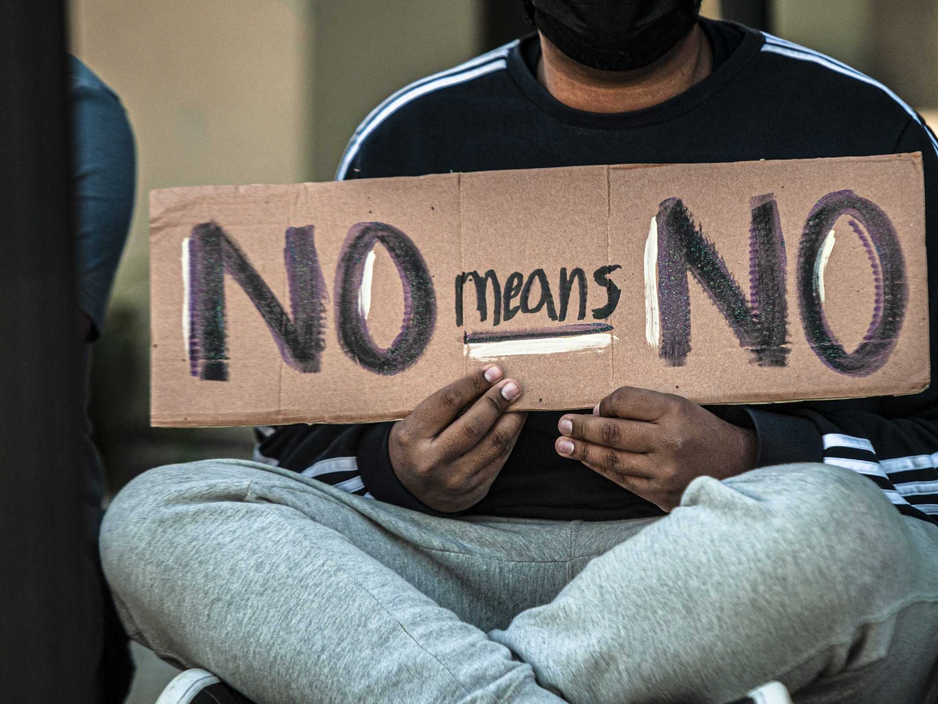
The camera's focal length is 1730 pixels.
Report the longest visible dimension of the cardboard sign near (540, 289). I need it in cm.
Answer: About 55 cm.
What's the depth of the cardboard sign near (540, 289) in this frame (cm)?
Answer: About 123 cm.
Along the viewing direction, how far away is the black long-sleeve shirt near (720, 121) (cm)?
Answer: About 132 cm.
